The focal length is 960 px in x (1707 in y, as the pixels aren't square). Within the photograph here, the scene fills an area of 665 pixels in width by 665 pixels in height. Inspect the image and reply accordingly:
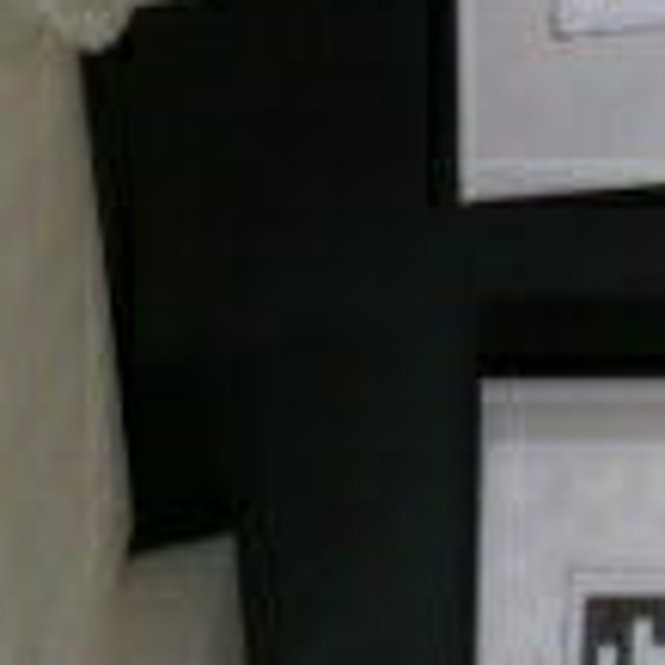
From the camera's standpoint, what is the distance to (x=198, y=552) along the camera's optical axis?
147 millimetres

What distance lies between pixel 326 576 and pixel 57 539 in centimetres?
4.4

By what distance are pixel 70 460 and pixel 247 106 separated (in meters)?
0.036

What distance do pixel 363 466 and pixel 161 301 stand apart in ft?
0.108

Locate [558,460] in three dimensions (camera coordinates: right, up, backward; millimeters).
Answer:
(32, -10, -135)

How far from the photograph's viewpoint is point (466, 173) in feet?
0.407

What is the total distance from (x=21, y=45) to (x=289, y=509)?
0.196 feet

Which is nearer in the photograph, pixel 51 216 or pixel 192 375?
pixel 51 216

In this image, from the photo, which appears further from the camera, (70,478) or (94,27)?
(70,478)

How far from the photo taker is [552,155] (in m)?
0.122

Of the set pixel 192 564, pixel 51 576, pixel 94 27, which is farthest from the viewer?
pixel 192 564

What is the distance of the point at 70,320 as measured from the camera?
0.431ft

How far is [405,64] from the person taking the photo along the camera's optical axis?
0.441 ft

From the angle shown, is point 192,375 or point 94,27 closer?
point 94,27

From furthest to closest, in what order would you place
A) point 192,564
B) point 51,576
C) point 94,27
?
1. point 192,564
2. point 51,576
3. point 94,27

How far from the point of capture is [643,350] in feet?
0.461

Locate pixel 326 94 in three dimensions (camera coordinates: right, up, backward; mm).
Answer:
(-1, 19, -136)

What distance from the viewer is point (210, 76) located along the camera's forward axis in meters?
0.137

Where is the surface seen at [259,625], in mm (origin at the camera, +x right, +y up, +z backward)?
(-11, -26, -155)

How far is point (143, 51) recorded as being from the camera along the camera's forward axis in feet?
0.450

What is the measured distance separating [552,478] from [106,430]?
64 mm

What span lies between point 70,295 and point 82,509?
16 mm

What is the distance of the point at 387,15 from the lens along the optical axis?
13.3cm
